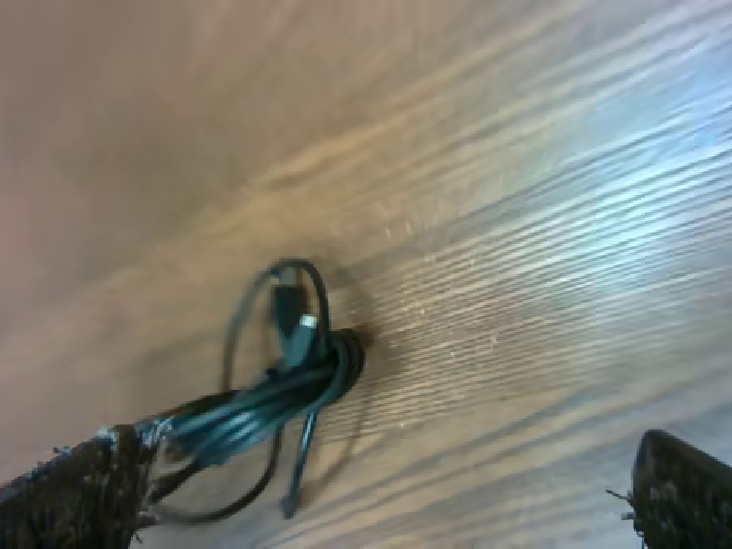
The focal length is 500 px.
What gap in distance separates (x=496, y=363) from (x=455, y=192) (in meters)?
0.08

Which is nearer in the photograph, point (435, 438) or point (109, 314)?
point (435, 438)

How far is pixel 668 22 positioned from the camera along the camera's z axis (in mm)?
186

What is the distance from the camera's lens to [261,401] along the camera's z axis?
22.8cm

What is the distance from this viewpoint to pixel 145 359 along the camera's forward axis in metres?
0.38

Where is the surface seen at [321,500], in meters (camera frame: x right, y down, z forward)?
(-0.026, 0.131, 0.289)

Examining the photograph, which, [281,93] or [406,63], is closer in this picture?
[406,63]

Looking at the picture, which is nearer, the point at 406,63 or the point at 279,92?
the point at 406,63

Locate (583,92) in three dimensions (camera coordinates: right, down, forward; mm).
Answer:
(93, -78, 204)

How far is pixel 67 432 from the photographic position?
43.8 centimetres

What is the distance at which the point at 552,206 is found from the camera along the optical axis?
21.3 cm

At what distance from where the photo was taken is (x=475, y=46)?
0.23 m

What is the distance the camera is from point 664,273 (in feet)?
0.62

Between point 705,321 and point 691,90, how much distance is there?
0.294ft

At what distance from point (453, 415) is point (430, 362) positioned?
0.03 m

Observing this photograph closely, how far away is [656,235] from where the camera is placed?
0.19 meters

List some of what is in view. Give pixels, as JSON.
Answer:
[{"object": "cables", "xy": [285, 380]}]

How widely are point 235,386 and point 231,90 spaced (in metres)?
0.19
